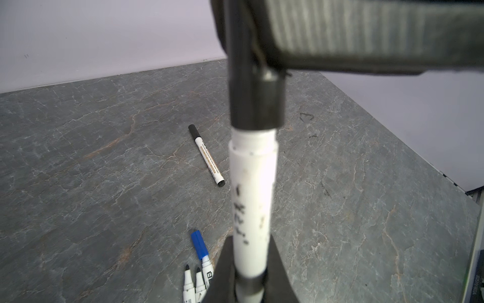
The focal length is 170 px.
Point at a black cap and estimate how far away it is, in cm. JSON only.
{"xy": [192, 128], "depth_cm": 34.3}
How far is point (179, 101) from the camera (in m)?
0.393
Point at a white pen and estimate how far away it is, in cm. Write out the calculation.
Pixel: (207, 157)
Edge pixels: (191, 124), (222, 186)
Span in pixels = √((222 − 191)² + (186 − 124)²) = 69 px
Physical span ≈ 13.7 cm
Depth = focal length × physical span ÷ span in pixels = 170 × 13.7 ÷ 69 = 33.8 cm
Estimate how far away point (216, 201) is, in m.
0.283
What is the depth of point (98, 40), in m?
0.359
